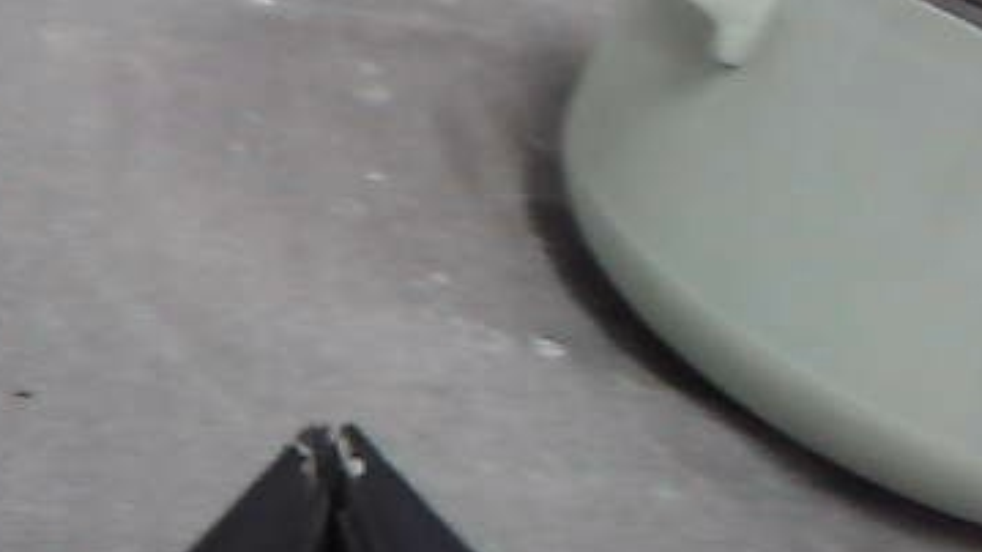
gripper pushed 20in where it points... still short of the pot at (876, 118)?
No
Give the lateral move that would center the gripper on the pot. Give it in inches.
Laterally, the pot lies away from the gripper tips by 5.2in right.
